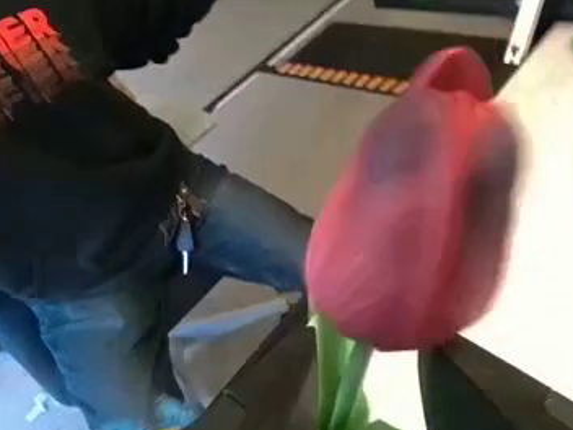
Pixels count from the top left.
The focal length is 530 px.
The three-part move needed to put the fingertips on the red flower at (x=406, y=251) is 0.004 metres right, 0.029 metres up and 0.020 metres back.
